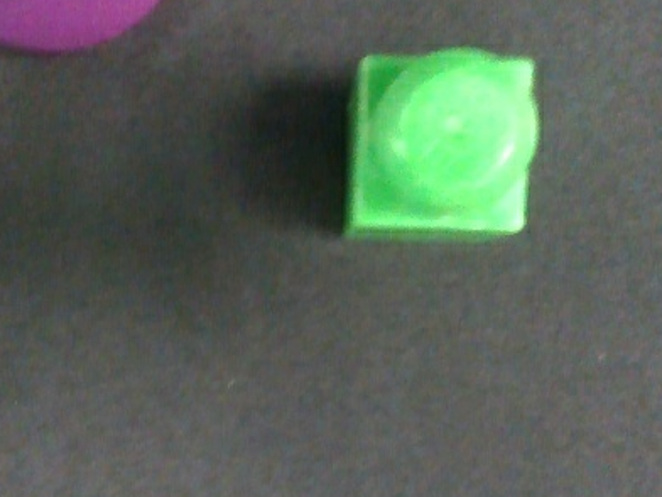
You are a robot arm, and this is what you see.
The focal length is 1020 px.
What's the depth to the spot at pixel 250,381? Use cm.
approx. 22.3 centimeters
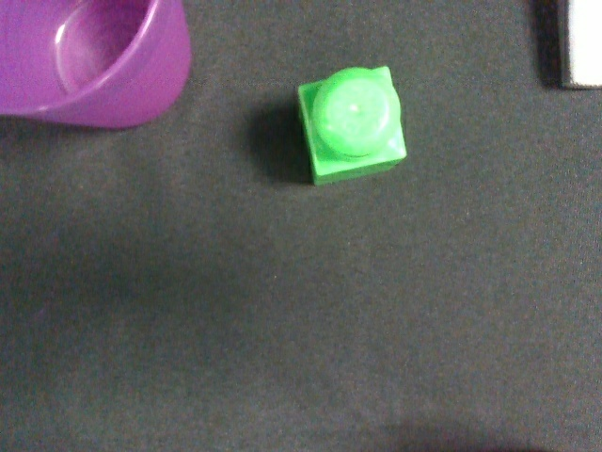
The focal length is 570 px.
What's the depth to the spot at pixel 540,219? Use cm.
approx. 22.7 centimeters
